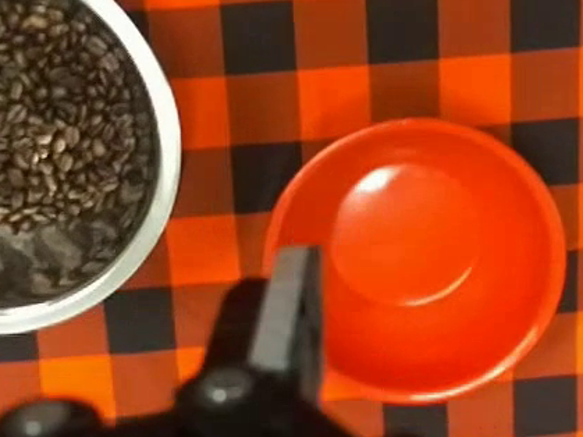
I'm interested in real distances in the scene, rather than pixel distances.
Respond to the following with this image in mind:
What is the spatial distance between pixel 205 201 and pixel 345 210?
0.265ft

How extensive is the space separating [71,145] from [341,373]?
0.196 m

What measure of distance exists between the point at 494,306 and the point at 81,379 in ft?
0.816

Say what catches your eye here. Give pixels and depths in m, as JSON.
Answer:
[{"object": "red bowl", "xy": [445, 265], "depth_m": 0.595}, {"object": "beans", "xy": [24, 118], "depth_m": 0.565}]

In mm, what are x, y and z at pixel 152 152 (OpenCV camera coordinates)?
(-68, -34, 520)

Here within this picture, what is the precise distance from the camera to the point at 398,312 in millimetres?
605

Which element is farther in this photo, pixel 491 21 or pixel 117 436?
pixel 491 21

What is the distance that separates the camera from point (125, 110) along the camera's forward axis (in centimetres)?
55.5

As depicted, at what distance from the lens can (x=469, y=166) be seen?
1.846 feet

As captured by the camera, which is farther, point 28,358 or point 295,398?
point 28,358

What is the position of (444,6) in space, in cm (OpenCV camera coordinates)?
(8.5, -11.8, 55.8)

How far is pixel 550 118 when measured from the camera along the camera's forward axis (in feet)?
1.880

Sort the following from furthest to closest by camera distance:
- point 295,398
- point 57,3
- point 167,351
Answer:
1. point 167,351
2. point 57,3
3. point 295,398

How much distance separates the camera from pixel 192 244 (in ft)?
1.979

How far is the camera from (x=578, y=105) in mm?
570

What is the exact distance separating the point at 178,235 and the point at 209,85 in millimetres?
90

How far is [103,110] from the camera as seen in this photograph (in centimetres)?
55.7

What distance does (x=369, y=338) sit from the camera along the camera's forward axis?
60.1 cm
